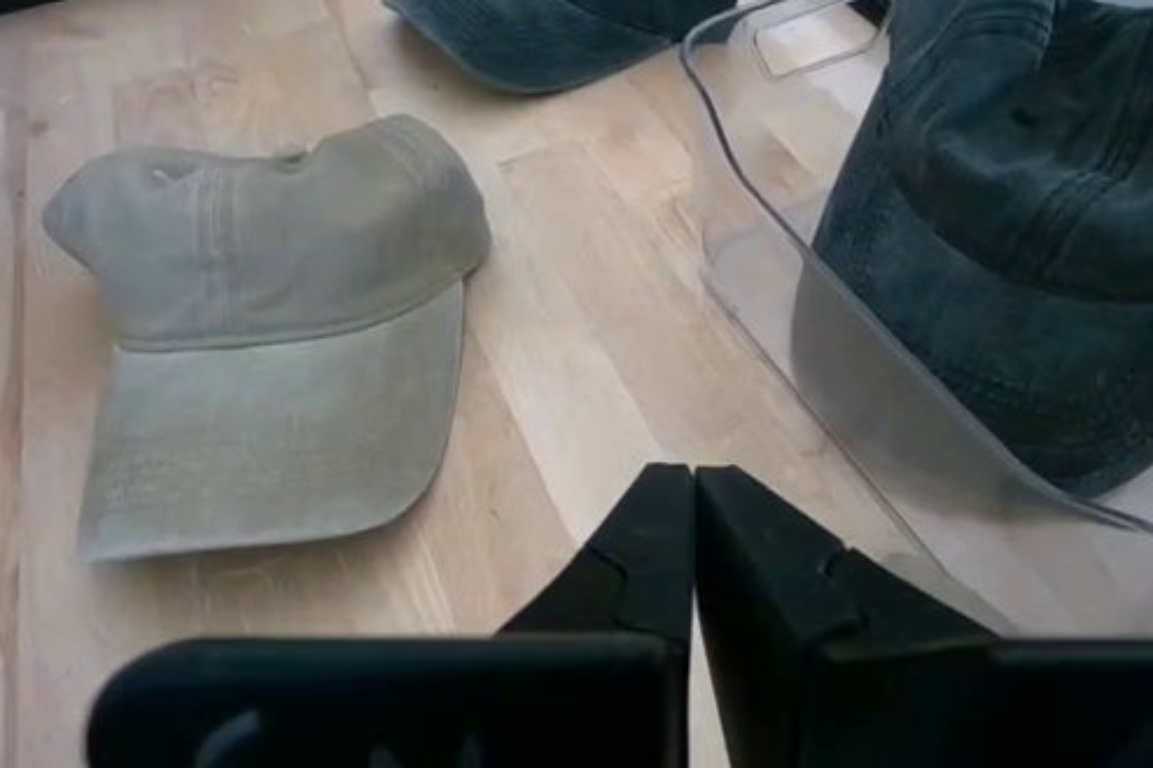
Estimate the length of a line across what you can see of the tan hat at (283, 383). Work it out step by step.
Physical size ≈ 13.9 cm
Opposite edges: (258, 160), (301, 541)
Apparent size = sqrt((301 - 258)^2 + (541 - 160)^2) = 383 px
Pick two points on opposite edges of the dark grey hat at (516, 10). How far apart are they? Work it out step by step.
Physical size ≈ 19.4 cm
Opposite edges: (395, 10), (722, 10)
Apparent size = 722 - 395 = 327 px
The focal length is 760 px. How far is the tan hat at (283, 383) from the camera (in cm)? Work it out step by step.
Depth = focal length * physical size / apparent size = 760 * 13.9 / 383 = 27.6 cm
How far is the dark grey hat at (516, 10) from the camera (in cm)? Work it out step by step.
Depth = focal length * physical size / apparent size = 760 * 19.4 / 327 = 45.1 cm
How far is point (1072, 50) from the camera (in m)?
0.283
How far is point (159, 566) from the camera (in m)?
0.272
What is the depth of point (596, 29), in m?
0.442
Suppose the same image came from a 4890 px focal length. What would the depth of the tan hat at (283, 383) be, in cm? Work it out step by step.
Depth = focal length * physical size / apparent size = 4890 * 13.9 / 383 = 177.5 cm
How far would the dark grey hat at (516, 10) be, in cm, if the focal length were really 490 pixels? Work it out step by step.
Depth = focal length * physical size / apparent size = 490 * 19.4 / 327 = 29.1 cm
